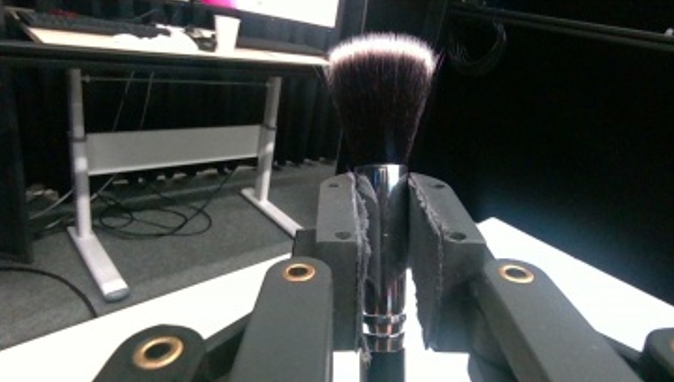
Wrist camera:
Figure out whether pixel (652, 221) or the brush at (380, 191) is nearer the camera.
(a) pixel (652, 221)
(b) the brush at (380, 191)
b

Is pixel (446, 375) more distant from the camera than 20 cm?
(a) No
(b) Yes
b

